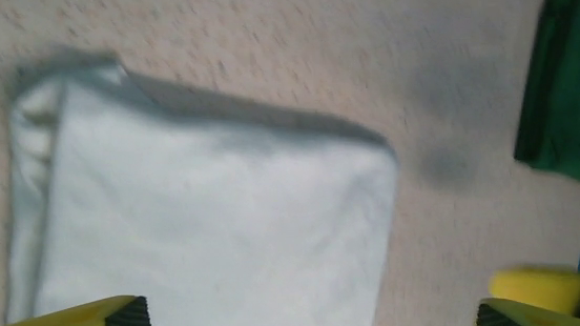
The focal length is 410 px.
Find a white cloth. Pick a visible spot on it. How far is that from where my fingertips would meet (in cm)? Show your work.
Where the fingertips would meet: at (308, 318), depth ≈ 9.3 cm
White cloth: at (247, 228), depth ≈ 24.3 cm
Ahead = object depth − fingertip depth = 24.3 − 9.3 = 15.0 cm
Right of the fingertips ≈ -3.4 cm
Down from the fingertips ≈ 0.2 cm
Distance = √(ahead² + right² + down²) = √(15.0² + (-3.4)² + 0.2²) = 15.4 cm
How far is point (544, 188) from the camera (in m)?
0.532
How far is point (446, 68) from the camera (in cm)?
36.6
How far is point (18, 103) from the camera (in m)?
0.182
